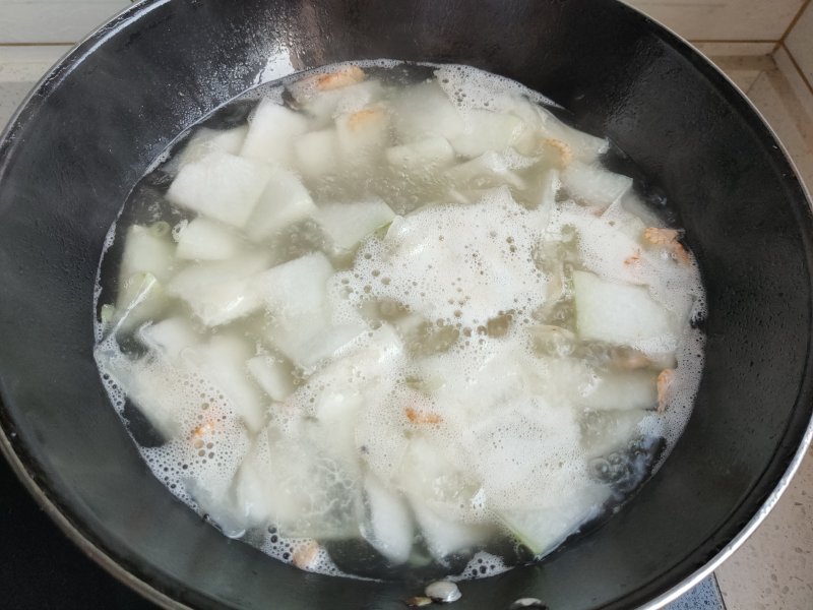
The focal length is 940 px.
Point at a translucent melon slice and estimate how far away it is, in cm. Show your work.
Pixel: (554, 517)
Endpoints: (513, 535), (607, 495)
Size in pixels = √((607 − 513)² + (535 − 495)²) = 102 px
Physical size ≈ 3.6 cm
Distance = focal length × physical size / size in pixels = 940 × 3.6 / 102 = 33.2 cm
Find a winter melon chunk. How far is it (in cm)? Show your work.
Pixel: (620, 314)
Endpoints: (573, 292), (675, 340)
Size in pixels = √((675 − 573)² + (340 − 292)²) = 113 px
Physical size ≈ 4.4 cm
Distance = focal length × physical size / size in pixels = 940 × 4.4 / 113 = 36.6 cm
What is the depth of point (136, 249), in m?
0.375
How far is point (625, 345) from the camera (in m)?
0.364
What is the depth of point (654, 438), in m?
0.354
